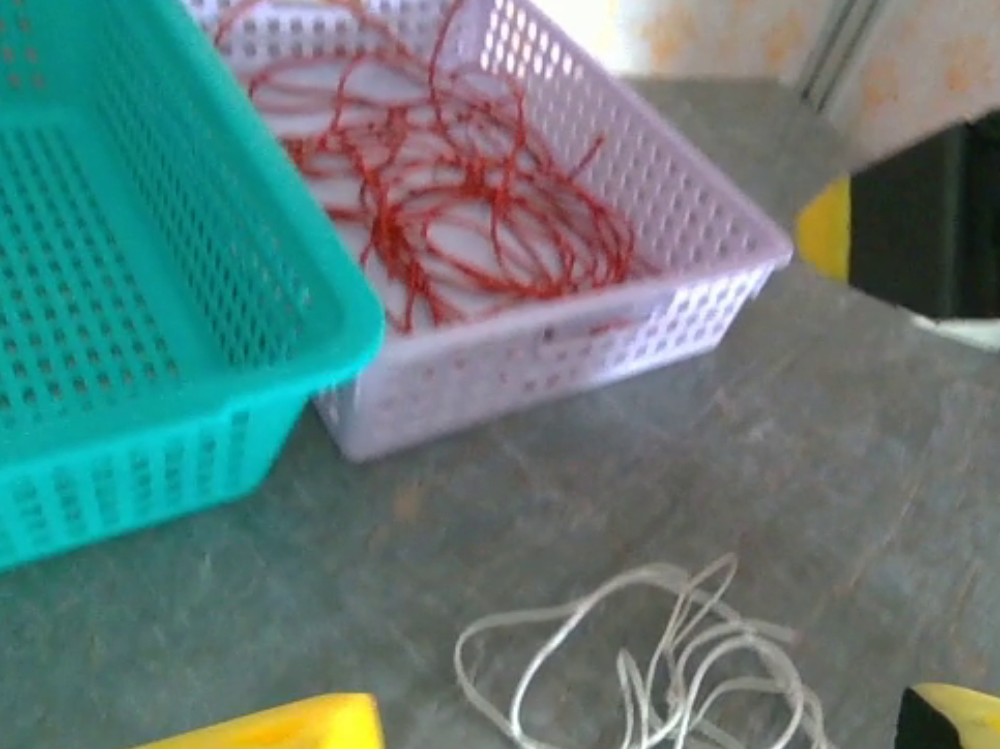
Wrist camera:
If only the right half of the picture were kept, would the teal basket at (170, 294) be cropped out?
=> Yes
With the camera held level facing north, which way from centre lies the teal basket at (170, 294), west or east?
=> West
